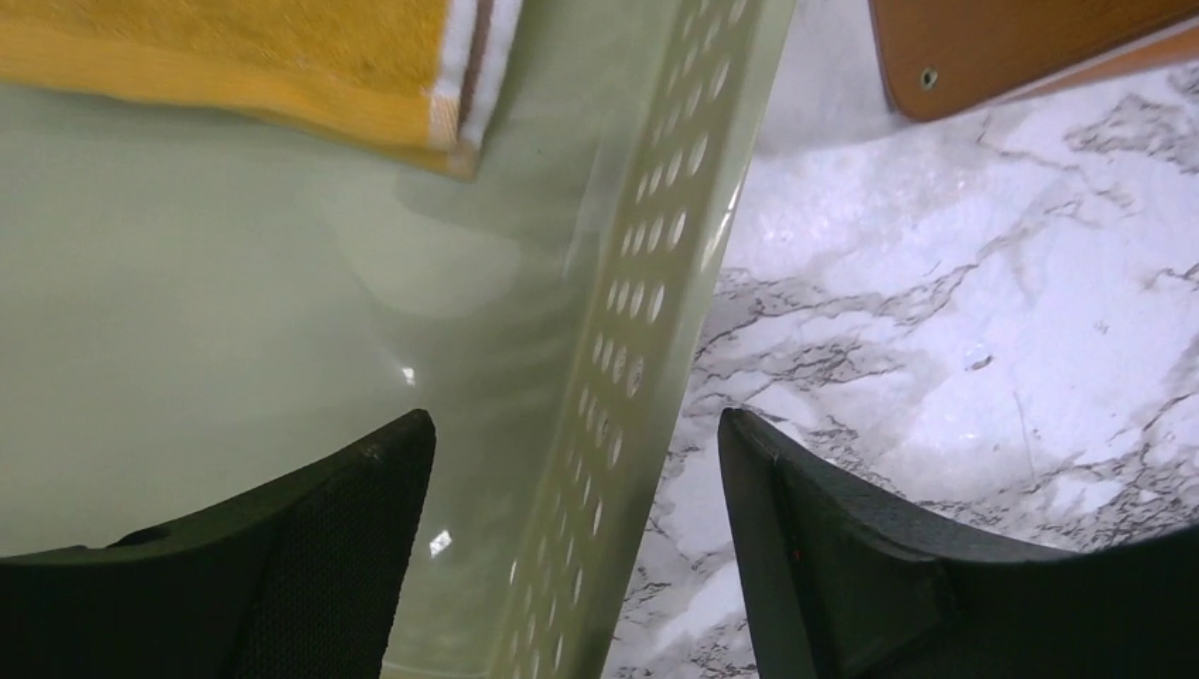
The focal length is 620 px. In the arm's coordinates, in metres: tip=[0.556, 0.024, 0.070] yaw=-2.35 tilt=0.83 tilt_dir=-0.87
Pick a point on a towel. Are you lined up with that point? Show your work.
Towel: pixel (372, 71)
Where the gripper would land if lowered vertically: (570, 412)
Error right in the image ≈ -0.047 m
Error up in the image ≈ 0.082 m
Image right, in the arm's axes = (cos(yaw), sin(yaw)) = (cos(-2.35), sin(-2.35)) = (-0.703, -0.711)
Image up, in the arm's axes = (-sin(yaw), cos(yaw)) = (0.711, -0.703)
Move = error right × image right + error up × image up = -0.047 × (-0.703, -0.711) + 0.082 × (0.711, -0.703) = (0.091, -0.024) m
Target = tip + move = (0.556, 0.024) + (0.091, -0.024) = (0.647, 0.000) m
Length of the move = √(0.091² + (-0.024)²) = 0.094 m
Lined up (within 0.02 m)? 0.094 ≥ 0.02, so no
